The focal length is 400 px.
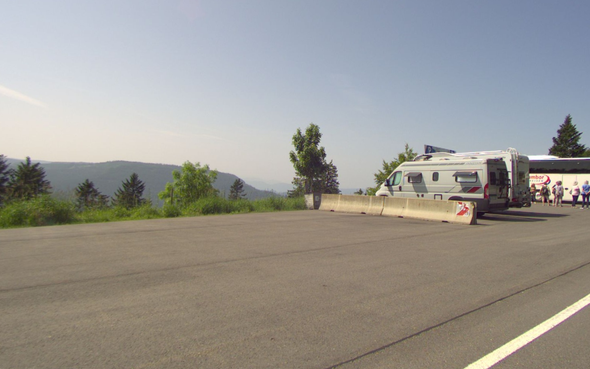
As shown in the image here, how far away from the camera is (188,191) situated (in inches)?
1004

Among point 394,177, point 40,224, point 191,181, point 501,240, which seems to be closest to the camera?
point 501,240

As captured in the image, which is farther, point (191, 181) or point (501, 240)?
point (191, 181)

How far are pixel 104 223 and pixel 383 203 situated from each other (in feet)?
36.1

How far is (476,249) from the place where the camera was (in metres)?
8.86

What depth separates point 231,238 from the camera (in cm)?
1008

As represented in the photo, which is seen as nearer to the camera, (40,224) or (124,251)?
(124,251)

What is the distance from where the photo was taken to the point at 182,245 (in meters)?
9.02

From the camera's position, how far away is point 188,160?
84.7 ft

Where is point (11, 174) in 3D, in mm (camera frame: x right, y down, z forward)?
(-50648, -1626, 73701)

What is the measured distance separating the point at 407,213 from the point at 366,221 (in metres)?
2.86

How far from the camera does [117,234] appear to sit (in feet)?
34.6

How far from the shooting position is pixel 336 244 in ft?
30.6

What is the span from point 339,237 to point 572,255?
16.7ft

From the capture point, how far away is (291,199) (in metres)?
21.4

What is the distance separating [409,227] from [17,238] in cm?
1071

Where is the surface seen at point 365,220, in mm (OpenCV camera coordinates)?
(2610, 1278, 14750)

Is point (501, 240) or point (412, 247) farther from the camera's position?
point (501, 240)

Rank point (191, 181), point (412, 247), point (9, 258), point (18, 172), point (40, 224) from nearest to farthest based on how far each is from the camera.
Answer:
point (9, 258) → point (412, 247) → point (40, 224) → point (191, 181) → point (18, 172)

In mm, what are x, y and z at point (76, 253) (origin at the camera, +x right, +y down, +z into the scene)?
(-4281, 1289, 8045)

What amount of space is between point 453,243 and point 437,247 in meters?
0.65

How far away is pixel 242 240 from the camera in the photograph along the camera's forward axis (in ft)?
32.1

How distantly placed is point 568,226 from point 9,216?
752 inches
